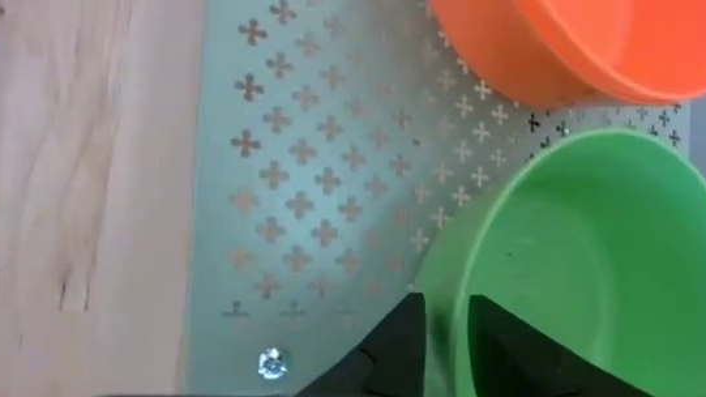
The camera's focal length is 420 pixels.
Sideways move to line up with the green bowl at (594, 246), please. Give it in inches.
right 2.2 in

How far does the hand need to go straight ahead to be even with the green bowl (inches)?
1.8 in

